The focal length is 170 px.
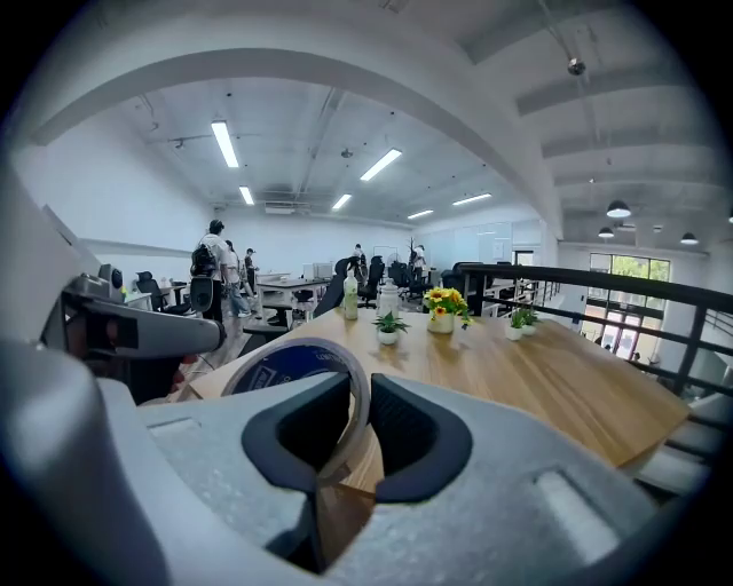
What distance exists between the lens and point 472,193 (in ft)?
13.892

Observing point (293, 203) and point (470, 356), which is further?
point (293, 203)

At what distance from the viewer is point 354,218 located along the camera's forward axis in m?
5.588

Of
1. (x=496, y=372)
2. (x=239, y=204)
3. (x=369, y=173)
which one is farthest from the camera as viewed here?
(x=239, y=204)

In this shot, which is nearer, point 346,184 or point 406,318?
point 406,318

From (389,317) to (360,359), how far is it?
0.169 metres

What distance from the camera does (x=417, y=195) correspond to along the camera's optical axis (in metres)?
5.205

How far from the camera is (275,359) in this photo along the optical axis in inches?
5.03

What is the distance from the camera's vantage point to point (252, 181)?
3.778 meters

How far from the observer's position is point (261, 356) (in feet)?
0.412

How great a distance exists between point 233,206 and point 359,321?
6.357 m

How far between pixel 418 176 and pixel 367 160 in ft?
4.958

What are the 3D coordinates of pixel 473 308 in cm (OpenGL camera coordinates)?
(82.8, -13.0, -117.7)

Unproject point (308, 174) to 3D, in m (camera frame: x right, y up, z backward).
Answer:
(-1.441, 3.054, -3.907)

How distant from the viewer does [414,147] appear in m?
2.957

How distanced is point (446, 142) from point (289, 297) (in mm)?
4084

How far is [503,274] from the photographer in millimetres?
931

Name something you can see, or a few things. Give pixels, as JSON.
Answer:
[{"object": "band", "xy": [349, 417]}]
